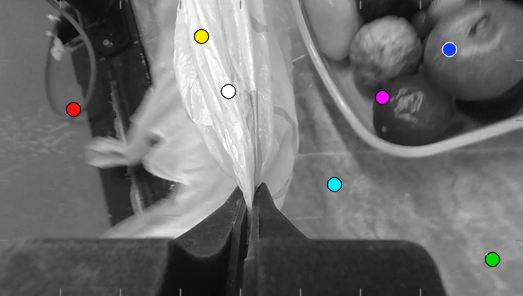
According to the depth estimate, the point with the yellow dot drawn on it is 0.15 m from the camera.
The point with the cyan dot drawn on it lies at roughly 0.35 m from the camera.
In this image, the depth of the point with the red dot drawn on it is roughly 0.49 m.
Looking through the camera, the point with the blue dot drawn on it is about 0.24 m away.
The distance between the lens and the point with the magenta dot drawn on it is 0.30 m.
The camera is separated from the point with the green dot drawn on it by 0.30 m.
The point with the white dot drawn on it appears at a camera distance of 0.14 m.
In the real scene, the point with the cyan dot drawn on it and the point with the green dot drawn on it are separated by 0.17 m, point to point.
